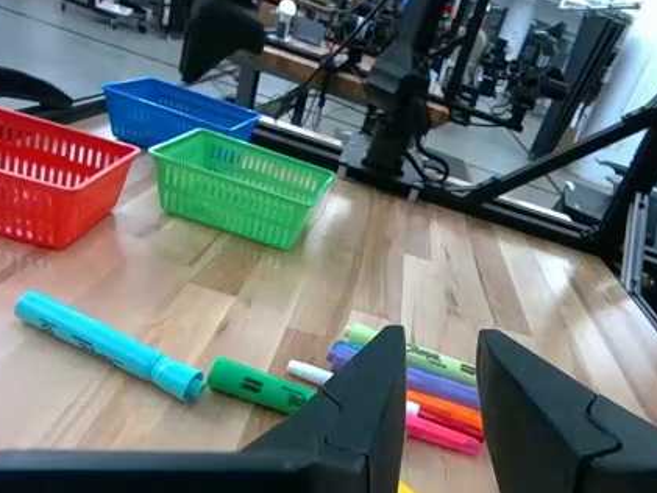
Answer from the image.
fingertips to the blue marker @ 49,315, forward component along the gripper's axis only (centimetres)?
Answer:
17.3 cm
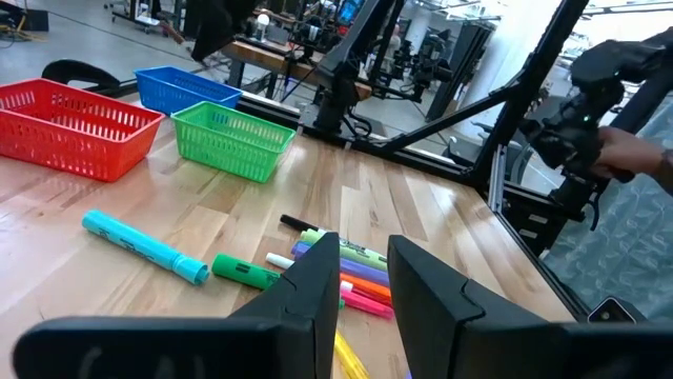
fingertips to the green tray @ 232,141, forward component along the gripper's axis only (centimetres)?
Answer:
35.4 cm
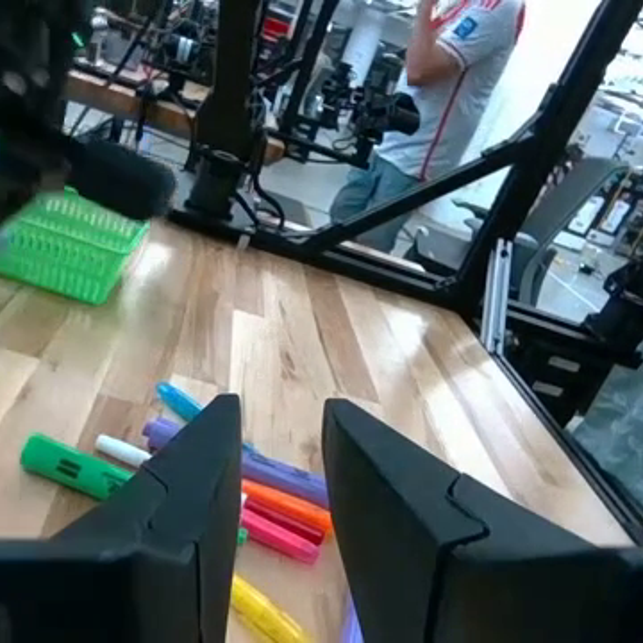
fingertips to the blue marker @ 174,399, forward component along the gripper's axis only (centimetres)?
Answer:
25.2 cm
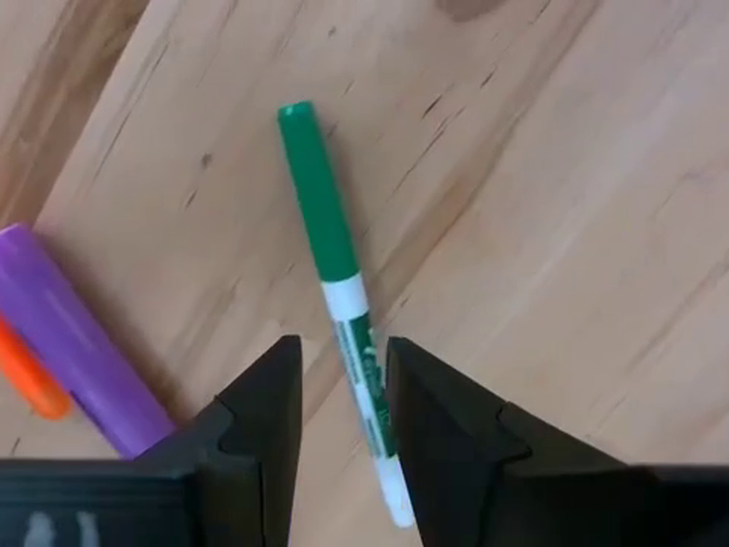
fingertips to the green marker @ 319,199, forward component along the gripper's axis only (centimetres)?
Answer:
2.6 cm
